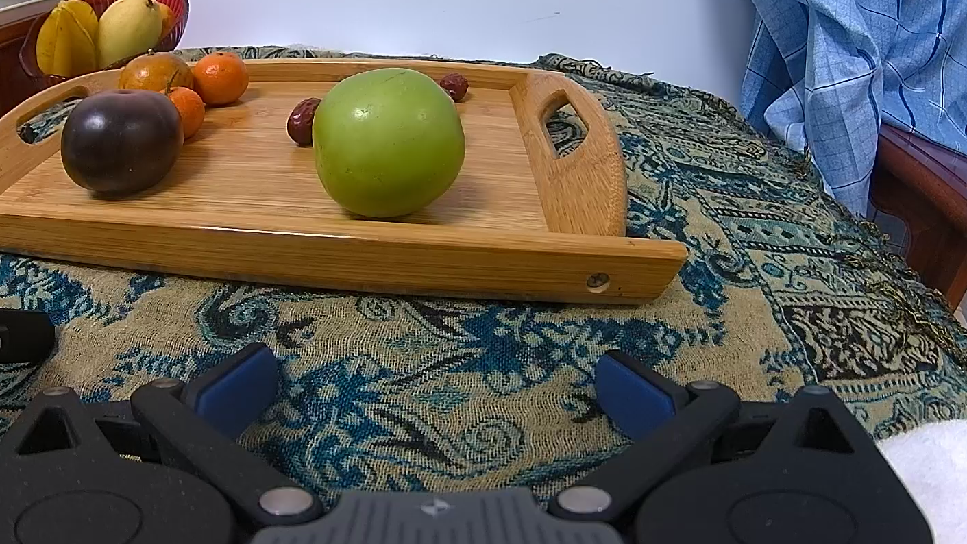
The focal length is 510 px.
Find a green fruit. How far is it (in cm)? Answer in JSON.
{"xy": [388, 129], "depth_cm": 17.7}
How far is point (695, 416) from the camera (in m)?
0.07
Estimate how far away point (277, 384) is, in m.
0.15
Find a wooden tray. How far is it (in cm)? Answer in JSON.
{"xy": [251, 179], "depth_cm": 23.6}
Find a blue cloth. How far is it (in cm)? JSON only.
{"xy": [856, 52], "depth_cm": 37.6}
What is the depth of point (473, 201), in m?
0.23
